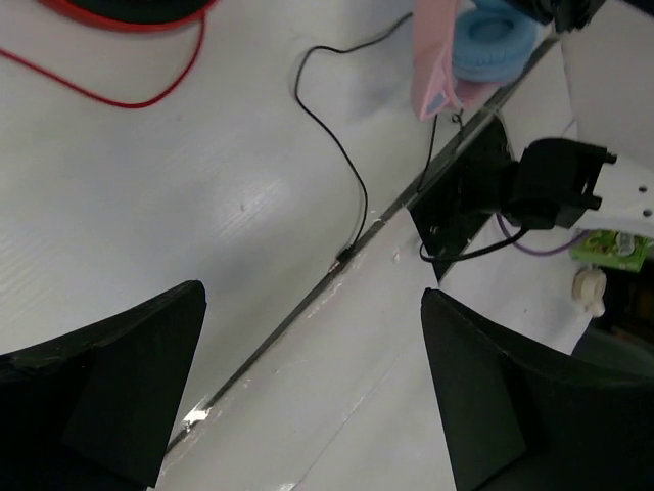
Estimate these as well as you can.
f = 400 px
<question>what depth is pixel (126, 441) at</question>
<answer>about 97 millimeters</answer>
<question>As seen in the photo, which lies farther from the camera: pixel (279, 217) or pixel (420, 363)?</question>
<answer>pixel (420, 363)</answer>
<question>Please tell me the depth of pixel (597, 224) as seen from the camera.</question>
<answer>about 379 millimeters</answer>
<question>Camera distance of pixel (164, 445)?</question>
<answer>about 123 millimeters</answer>
<question>From the camera, how far is pixel (471, 141)?</question>
<answer>about 489 millimeters</answer>
<question>Now find how far pixel (597, 224) is from pixel (164, 445).</question>
<answer>about 409 millimeters</answer>
<question>Estimate the distance from the camera to pixel (177, 189).</question>
<answer>about 290 millimeters</answer>
